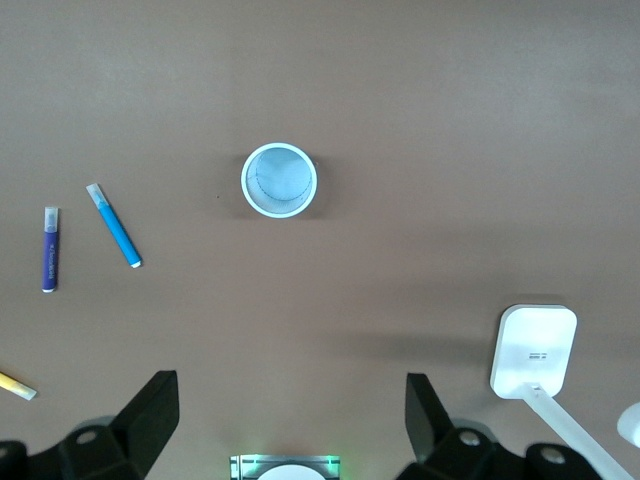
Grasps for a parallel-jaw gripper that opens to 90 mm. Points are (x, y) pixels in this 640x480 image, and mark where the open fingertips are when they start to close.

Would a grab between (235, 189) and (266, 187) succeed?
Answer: Yes

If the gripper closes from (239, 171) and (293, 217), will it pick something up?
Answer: Yes

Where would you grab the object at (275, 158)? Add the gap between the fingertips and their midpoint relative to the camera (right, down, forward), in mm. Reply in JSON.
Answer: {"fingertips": [[239, 177], [299, 215]], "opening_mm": 90, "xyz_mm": [-67, -58, 495]}

